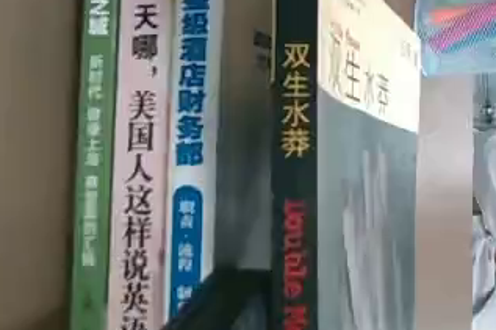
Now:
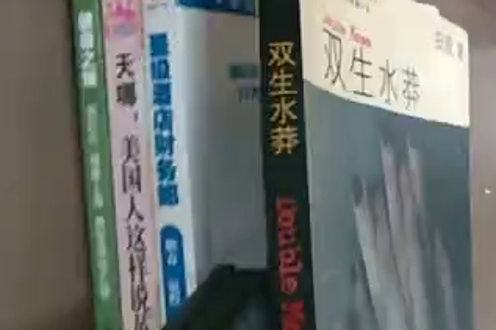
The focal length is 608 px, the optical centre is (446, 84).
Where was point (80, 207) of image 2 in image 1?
[66, 165]
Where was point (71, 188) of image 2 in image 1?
[60, 143]
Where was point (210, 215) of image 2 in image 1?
[230, 178]
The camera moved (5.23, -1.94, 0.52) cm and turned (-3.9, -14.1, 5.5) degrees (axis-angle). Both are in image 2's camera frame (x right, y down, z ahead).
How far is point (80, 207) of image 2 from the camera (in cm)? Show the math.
In image 1: (66, 165)
Lens distortion: small
Without the rotation = (66, 165) rotated by (3.9, 14.1, -5.5) degrees = (258, 142)
Shift in x = 258 - 80 = 178 px
Pixels from centre = 258 - 446 = -188 px
Depth = (focal length * move right - pixels from centre * move ahead) / shift = (608 * 5.23 - (-188) * 0.52) / 178 = (3179.84 - (-97.76)) / 178 = 3277.6 / 178 = 18.4 cm
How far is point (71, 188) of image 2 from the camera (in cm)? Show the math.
In image 1: (60, 143)
Lens distortion: small
Without the rotation = (60, 143) rotated by (3.9, 14.1, -5.5) degrees = (251, 123)
Shift in x = 251 - 71 = 180 px
Pixels from centre = 251 - 446 = -195 px
Depth = (focal length * move right - pixels from centre * move ahead) / shift = (608 * 5.23 - (-195) * 0.52) / 180 = (3179.84 - (-101.4)) / 180 = 3281.24 / 180 = 18.2 cm
